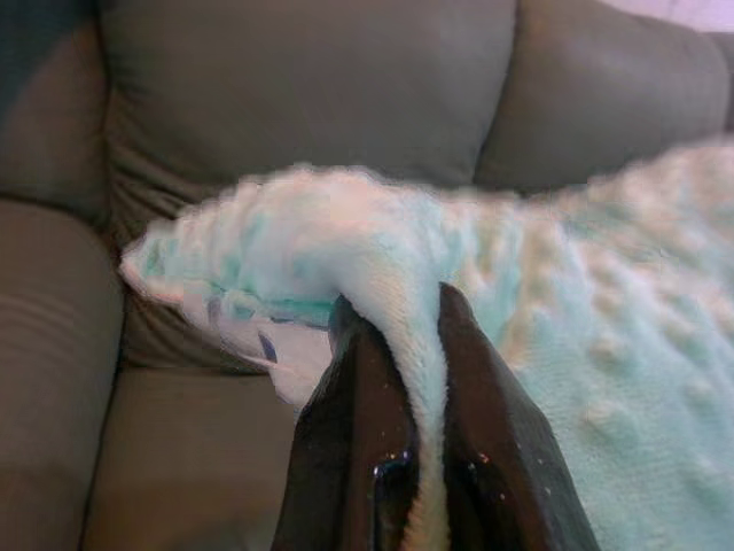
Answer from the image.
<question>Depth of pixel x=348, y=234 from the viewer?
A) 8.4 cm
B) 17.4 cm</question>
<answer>A</answer>
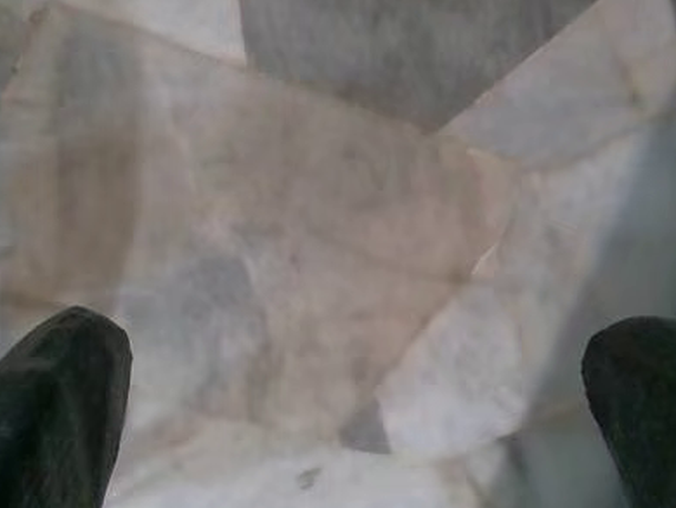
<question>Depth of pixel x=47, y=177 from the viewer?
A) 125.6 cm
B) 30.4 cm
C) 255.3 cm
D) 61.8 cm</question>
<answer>D</answer>
